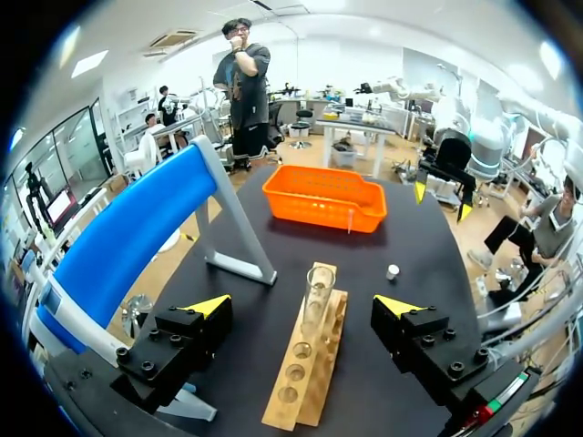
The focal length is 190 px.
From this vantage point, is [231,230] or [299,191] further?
[299,191]

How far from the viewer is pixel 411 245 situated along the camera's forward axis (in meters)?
0.43

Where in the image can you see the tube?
[319, 290]

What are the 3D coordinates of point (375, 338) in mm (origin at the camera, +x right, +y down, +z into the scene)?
(128, 189, 274)

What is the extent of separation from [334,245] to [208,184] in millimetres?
303

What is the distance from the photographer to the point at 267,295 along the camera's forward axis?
343 mm

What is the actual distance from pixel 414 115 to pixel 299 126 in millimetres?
2849

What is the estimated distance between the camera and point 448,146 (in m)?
0.26

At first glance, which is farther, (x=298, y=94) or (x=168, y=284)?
(x=298, y=94)

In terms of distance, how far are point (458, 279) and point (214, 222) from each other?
2.134ft

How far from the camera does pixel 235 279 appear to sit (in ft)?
1.21

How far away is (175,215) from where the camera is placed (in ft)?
0.59

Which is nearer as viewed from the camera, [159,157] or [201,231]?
[201,231]

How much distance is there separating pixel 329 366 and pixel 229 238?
1.173 ft

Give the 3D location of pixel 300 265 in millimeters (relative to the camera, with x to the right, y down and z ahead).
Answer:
(-1, 77, 394)

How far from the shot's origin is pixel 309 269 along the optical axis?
1.272 ft

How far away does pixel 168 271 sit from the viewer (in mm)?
1254

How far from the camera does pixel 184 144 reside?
3001 mm
